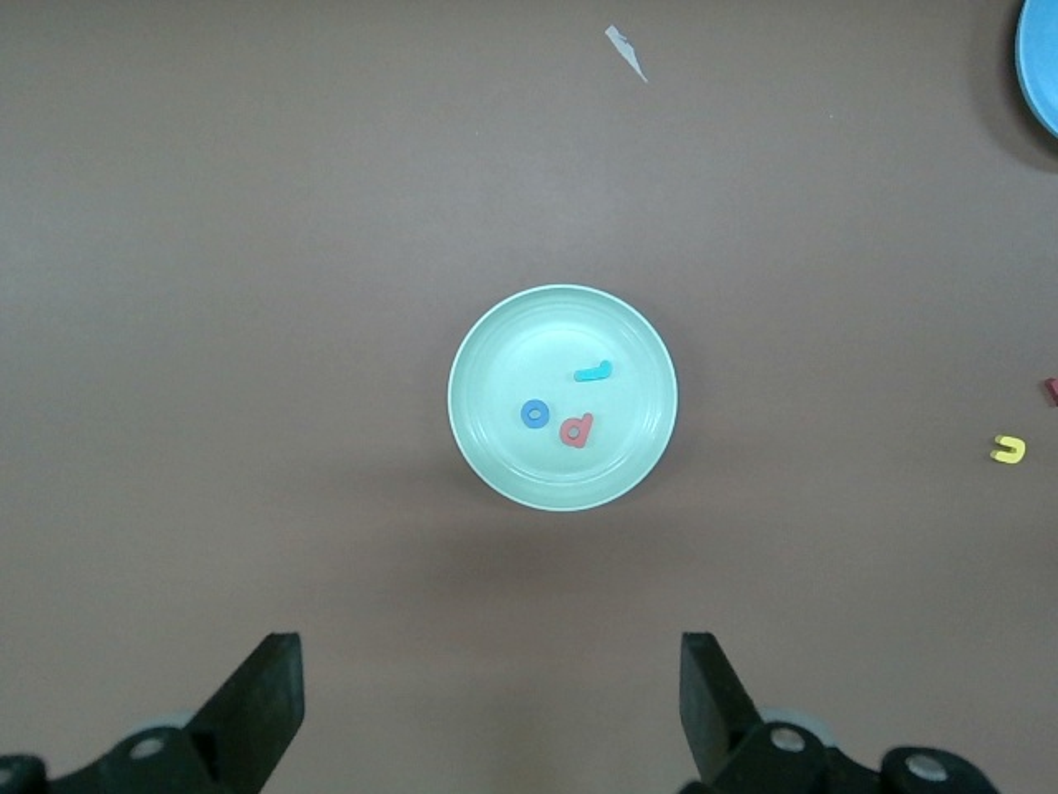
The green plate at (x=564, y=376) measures 19.7 centimeters across.
